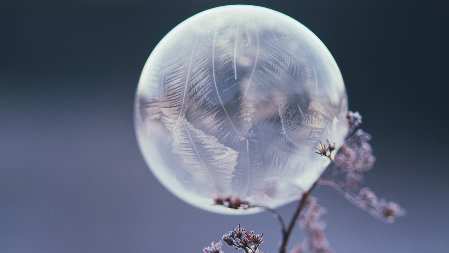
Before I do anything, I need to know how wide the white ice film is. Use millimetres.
About 45 mm

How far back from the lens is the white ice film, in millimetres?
About 82 mm

